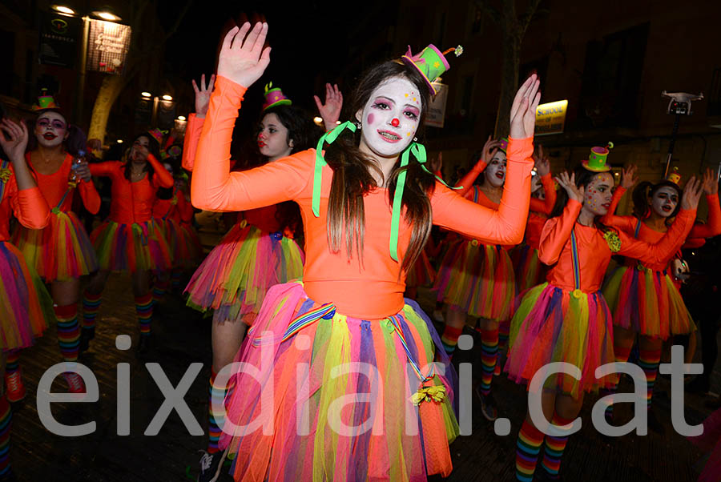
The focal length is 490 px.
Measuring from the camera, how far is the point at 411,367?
6.73ft

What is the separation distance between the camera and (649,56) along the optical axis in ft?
47.2

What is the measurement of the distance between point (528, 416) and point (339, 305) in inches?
76.8

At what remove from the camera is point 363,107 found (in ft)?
7.51

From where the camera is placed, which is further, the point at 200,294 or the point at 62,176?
the point at 62,176

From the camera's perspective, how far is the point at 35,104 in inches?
179

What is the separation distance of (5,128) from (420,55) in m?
2.41

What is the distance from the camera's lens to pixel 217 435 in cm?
317

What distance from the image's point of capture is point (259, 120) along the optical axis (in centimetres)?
364

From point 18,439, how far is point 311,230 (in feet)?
9.59

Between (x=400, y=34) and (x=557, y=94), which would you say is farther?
(x=400, y=34)

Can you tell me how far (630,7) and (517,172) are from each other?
54.1 ft

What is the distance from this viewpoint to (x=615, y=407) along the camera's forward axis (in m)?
5.19

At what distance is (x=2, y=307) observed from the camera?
2812 millimetres

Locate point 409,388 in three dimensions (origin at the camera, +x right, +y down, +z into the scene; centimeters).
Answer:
(20, 61, 200)

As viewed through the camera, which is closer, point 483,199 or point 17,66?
point 483,199

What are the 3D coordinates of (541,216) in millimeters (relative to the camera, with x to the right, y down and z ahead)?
(2274, -306, 6086)

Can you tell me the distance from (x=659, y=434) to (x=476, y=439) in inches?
76.5

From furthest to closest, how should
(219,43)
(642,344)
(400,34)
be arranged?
(400,34) > (642,344) > (219,43)

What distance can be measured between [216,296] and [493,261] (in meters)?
3.04

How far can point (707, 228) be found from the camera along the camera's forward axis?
4.98 metres

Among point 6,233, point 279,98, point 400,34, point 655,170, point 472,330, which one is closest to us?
point 6,233

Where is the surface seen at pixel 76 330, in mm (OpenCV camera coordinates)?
(-2465, 775, 4215)
